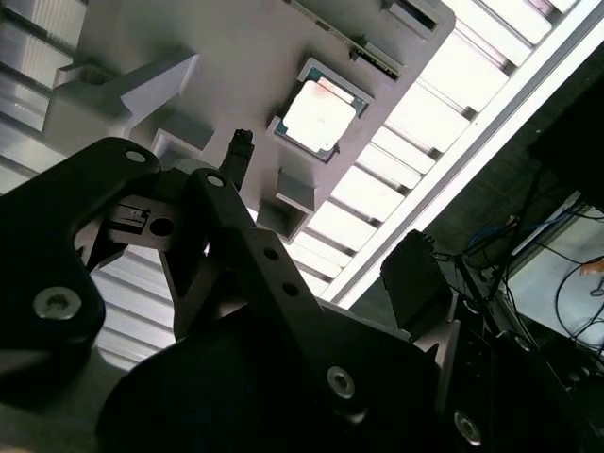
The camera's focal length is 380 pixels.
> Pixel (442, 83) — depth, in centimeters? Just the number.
27.9
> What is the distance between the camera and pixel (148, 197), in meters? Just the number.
0.096
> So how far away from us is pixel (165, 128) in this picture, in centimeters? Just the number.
25.8
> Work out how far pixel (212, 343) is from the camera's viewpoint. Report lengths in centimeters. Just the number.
6.9
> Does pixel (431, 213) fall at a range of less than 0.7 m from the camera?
yes
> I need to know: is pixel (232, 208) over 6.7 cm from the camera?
yes
